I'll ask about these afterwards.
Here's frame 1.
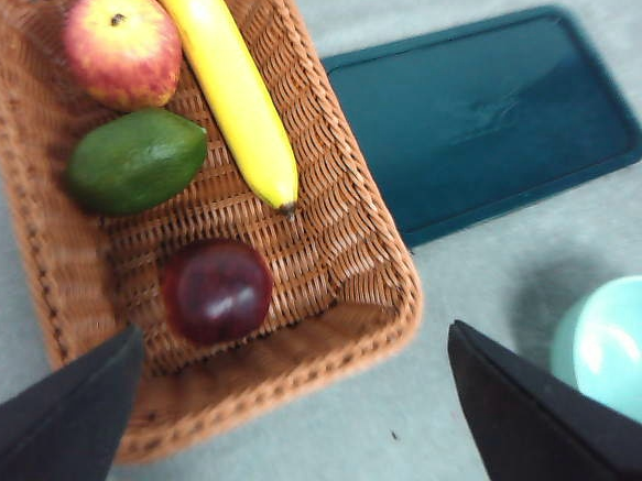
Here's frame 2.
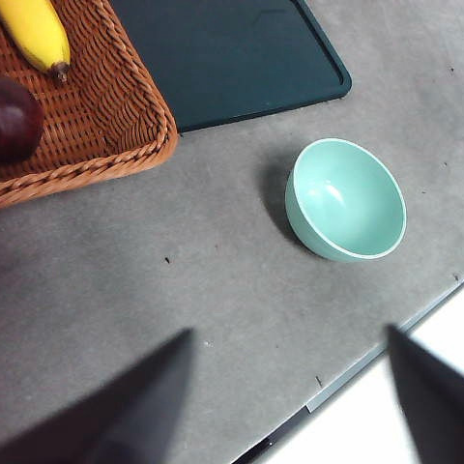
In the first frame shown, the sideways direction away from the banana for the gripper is right.
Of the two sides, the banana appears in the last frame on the left.
